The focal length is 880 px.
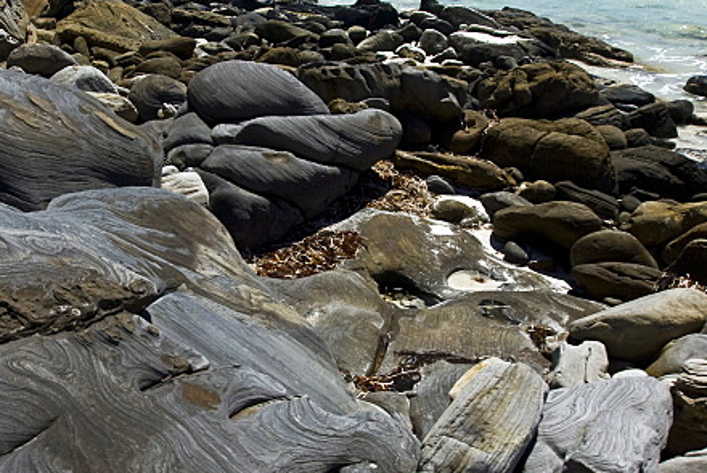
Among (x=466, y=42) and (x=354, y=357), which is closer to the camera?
(x=354, y=357)

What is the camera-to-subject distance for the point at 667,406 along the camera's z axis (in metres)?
3.88

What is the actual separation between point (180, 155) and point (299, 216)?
1108 mm

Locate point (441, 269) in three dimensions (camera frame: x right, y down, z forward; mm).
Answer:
(609, 243, 6537)

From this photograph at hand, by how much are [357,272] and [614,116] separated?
6.05 meters

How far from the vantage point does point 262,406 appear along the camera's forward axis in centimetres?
332

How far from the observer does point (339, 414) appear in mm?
3464

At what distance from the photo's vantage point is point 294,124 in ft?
24.3

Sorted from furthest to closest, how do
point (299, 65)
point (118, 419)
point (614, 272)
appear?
1. point (299, 65)
2. point (614, 272)
3. point (118, 419)

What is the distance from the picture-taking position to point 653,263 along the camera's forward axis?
6.83 meters

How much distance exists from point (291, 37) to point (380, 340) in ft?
33.1

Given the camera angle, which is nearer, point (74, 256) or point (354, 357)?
point (74, 256)

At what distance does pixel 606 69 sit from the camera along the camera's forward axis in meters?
14.8

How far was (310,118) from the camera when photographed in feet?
24.8

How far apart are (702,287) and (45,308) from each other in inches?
196

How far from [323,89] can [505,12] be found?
10.8m

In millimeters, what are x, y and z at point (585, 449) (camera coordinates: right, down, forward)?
(847, 797, 3412)

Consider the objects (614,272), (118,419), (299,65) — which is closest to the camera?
(118,419)

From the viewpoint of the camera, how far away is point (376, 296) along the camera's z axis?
5494 millimetres

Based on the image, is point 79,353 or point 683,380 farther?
point 683,380

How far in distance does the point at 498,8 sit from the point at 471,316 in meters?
16.1

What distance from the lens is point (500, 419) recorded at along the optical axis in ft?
11.3

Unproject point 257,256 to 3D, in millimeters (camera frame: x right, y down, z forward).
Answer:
(-729, 151, 6514)
